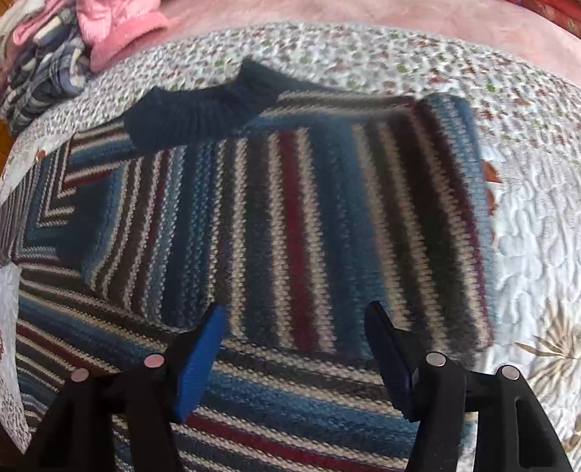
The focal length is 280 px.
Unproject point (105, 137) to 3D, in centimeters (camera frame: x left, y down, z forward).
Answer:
(21.7, -11.5, 25.1)

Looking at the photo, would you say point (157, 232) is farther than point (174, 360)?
Yes

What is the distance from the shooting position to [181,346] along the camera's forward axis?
0.08 meters

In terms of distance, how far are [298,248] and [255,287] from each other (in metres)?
0.04

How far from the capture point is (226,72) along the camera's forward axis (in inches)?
9.81

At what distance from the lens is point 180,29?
32.1 cm

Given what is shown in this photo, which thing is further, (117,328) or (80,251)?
(80,251)

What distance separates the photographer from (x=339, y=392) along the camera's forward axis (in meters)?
0.15

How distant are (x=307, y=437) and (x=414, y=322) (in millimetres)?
101

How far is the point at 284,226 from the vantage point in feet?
0.57

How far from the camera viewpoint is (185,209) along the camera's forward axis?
0.19m

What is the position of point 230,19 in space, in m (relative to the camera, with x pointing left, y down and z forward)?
(0.089, -0.316, 0.299)

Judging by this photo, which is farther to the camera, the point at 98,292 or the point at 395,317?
the point at 98,292

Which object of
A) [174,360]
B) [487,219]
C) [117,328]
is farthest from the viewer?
[117,328]

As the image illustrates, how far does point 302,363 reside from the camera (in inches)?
6.15

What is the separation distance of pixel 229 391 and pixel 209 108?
0.23 m

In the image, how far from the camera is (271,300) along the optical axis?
0.16m

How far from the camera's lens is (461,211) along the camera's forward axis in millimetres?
130

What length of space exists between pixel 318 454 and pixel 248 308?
11.1cm

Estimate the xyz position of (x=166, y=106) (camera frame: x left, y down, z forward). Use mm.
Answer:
(127, -132, 237)

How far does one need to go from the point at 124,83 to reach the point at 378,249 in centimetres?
38.9

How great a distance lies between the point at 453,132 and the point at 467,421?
0.19 metres

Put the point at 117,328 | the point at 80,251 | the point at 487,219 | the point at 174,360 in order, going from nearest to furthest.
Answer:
the point at 174,360 → the point at 487,219 → the point at 117,328 → the point at 80,251
